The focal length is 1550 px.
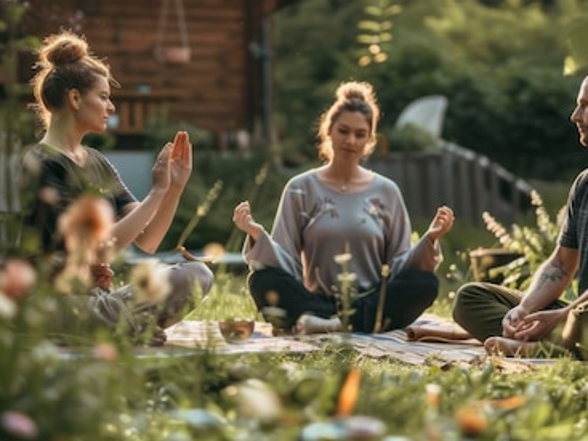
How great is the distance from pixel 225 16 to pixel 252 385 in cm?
1473

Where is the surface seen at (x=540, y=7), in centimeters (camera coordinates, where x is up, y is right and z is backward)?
(420, 486, -3032)

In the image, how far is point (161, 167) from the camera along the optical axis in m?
5.57

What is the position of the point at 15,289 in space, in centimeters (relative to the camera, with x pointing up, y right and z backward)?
(-12, -50, -282)

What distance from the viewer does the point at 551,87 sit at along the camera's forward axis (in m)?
21.0

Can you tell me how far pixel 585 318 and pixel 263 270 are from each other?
196cm

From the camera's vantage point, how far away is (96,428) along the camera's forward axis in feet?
9.18

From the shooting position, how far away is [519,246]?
8551 mm

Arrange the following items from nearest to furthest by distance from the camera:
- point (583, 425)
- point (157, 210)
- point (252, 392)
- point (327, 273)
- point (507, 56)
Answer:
point (252, 392) → point (583, 425) → point (157, 210) → point (327, 273) → point (507, 56)

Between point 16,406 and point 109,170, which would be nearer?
point 16,406

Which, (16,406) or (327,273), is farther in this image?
(327,273)

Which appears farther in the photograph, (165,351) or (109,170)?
(109,170)

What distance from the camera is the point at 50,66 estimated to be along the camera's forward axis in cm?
598

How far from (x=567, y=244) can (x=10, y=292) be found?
13.0ft

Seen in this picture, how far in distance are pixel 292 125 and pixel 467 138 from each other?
154 inches

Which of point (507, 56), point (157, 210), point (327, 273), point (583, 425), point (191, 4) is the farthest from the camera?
point (507, 56)

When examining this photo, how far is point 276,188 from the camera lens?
566 inches

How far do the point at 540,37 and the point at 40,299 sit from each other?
2501 cm

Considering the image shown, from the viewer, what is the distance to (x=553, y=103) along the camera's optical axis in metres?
20.6

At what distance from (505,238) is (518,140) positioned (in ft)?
41.7

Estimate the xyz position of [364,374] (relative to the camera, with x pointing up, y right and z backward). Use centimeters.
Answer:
(-40, 18, -403)

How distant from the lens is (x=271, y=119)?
1731 cm

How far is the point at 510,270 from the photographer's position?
859cm
